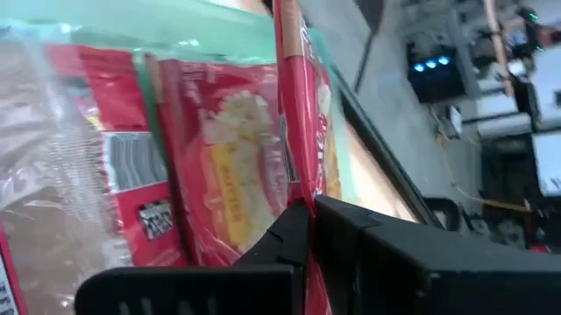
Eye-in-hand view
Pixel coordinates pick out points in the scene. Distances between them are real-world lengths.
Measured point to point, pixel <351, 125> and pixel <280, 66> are 318 mm apart.
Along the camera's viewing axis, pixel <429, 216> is 551 mm out.
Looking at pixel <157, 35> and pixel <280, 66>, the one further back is pixel <157, 35>.
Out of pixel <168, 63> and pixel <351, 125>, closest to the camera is pixel <168, 63>.
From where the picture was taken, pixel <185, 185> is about 173 mm away.
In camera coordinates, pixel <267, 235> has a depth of 72 mm.
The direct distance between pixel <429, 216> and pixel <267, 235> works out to 567 mm.
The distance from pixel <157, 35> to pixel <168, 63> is 39 mm.
